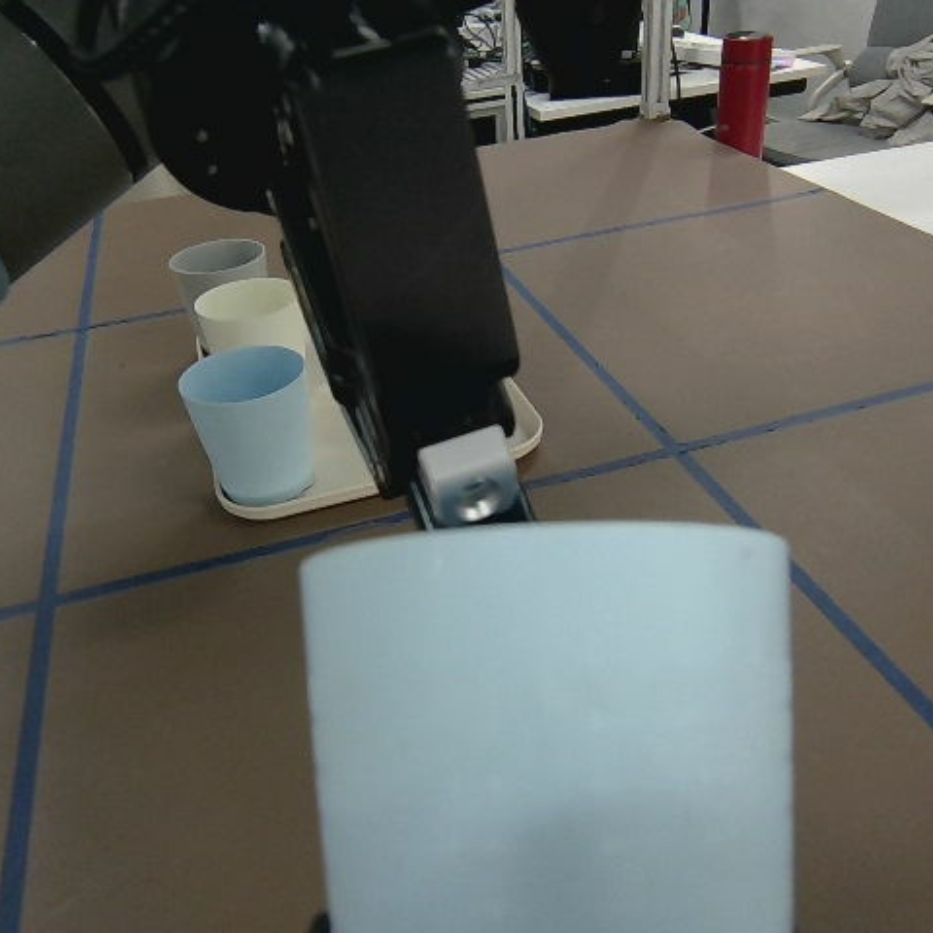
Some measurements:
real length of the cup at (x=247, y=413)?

Estimated 10.0 cm.

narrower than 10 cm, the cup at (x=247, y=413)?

Yes.

